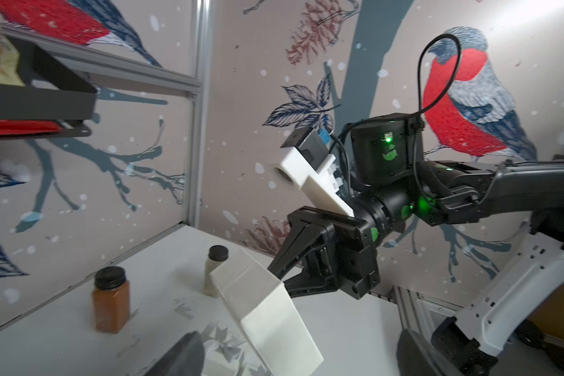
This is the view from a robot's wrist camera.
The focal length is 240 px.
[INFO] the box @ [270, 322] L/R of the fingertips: left
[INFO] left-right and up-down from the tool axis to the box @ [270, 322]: left: 1.7 cm and down: 3.0 cm
